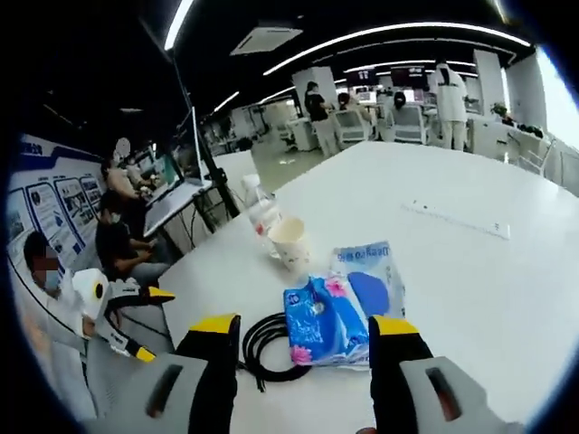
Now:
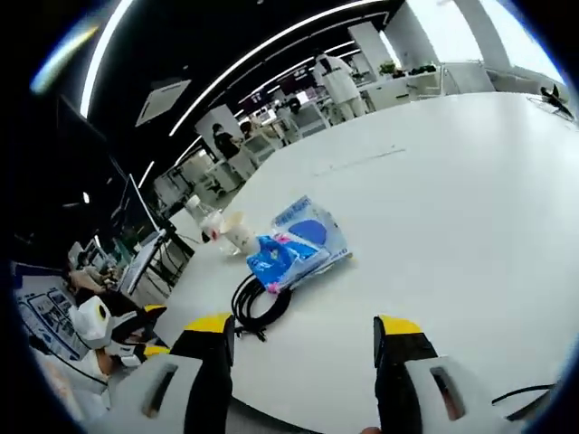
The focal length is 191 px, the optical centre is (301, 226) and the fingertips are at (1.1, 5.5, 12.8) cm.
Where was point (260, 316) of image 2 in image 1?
[270, 370]
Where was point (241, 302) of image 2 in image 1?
[255, 337]
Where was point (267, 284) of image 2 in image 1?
[294, 345]
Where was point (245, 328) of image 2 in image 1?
[247, 368]
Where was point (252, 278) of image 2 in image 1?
[279, 318]
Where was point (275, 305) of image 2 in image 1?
[292, 372]
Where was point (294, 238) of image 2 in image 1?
[350, 294]
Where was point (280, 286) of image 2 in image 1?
[308, 360]
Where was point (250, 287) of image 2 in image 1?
[273, 325]
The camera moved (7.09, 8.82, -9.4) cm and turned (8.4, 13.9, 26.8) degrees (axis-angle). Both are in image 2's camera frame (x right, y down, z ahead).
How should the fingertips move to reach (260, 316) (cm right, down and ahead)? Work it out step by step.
In image 1: (270, 370)
Lens distortion: too large to triangulate
Depth by eye ≈ 25.5 cm
Right of the camera ≈ -6.1 cm
Down from the camera ≈ 13.3 cm
From the fingertips = (right, down, depth) − fingertips = (-6.1, 13.3, 25.5) − (1.1, 5.5, 12.8) = (-7.2, 7.8, 12.7) cm
Between the fingers? no
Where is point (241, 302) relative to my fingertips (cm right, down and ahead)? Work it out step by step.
In image 1: (255, 337)
Lens distortion: too large to triangulate
Depth by eye ≈ 29.4 cm
Right of the camera ≈ -10.2 cm
Down from the camera ≈ 12.8 cm
From the fingertips = (right, down, depth) − fingertips = (-10.2, 12.8, 29.4) − (1.1, 5.5, 12.8) = (-11.3, 7.3, 16.6) cm
Between the fingers? no
